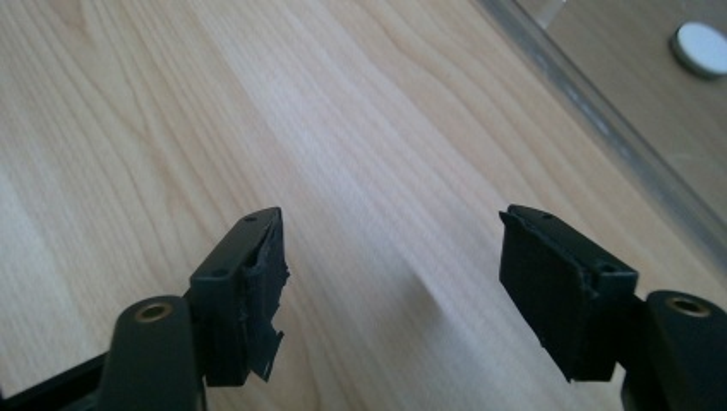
- For the point at (506, 269) and the point at (108, 170), which is farther from the camera?
- the point at (108, 170)
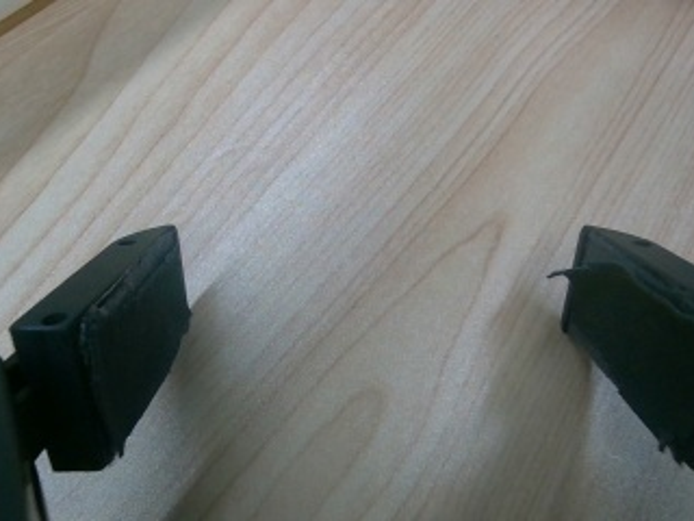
- For the point at (551, 411) and the point at (493, 187), which is farther from the camera?
- the point at (493, 187)
